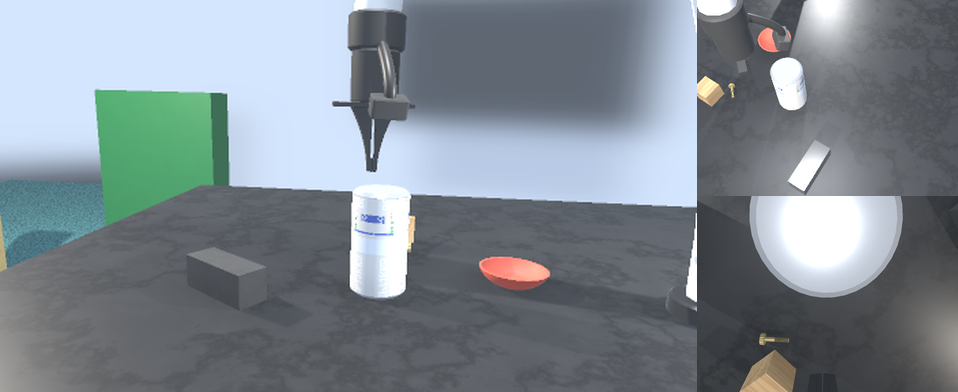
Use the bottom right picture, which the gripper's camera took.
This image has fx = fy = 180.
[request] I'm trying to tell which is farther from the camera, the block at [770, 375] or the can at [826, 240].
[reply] The block.
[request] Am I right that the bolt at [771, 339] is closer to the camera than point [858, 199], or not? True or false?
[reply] False.
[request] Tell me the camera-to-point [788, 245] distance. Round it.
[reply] 8 cm.
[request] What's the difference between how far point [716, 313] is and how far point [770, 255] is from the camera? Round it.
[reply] 14 cm.
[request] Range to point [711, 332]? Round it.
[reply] 23 cm.
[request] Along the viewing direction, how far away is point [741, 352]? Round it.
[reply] 24 cm.
